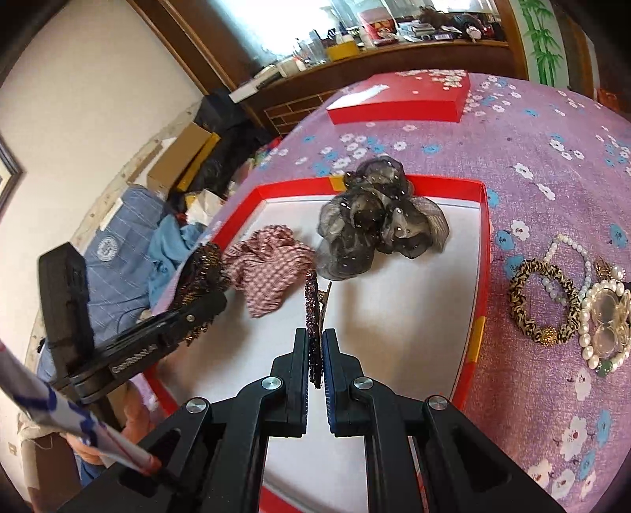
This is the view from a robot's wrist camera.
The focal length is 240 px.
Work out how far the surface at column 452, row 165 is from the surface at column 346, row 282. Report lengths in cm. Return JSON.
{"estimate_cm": 17.7}
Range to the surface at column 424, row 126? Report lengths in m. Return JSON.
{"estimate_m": 0.271}
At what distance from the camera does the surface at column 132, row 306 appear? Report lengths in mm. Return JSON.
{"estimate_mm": 959}
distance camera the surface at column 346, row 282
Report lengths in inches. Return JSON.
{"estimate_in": 7.1}
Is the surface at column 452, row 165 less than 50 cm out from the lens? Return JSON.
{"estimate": true}
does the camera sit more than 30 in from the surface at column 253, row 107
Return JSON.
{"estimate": true}
